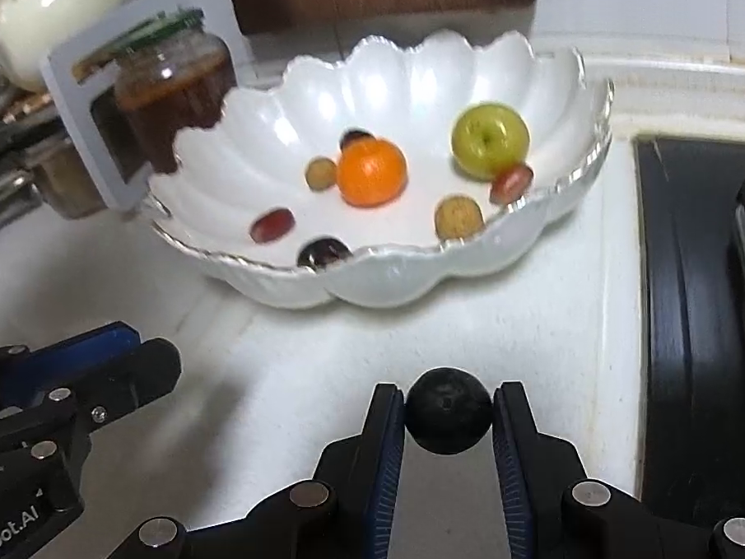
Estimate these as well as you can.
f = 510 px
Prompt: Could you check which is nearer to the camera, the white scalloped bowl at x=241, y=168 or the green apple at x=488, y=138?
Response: The green apple

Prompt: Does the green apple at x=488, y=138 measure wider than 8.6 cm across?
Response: No

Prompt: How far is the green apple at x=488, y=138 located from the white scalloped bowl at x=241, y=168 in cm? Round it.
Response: Roughly 18 cm

